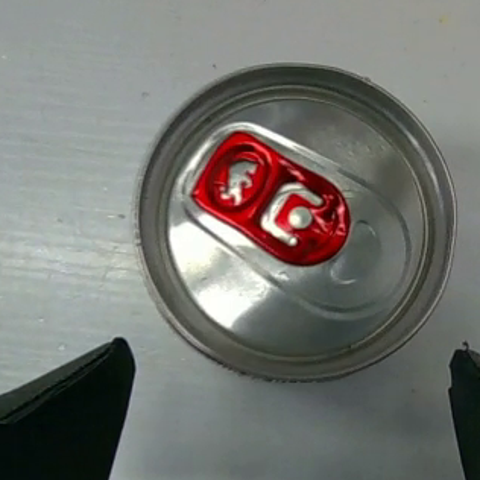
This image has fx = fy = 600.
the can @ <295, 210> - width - 5.3 cm
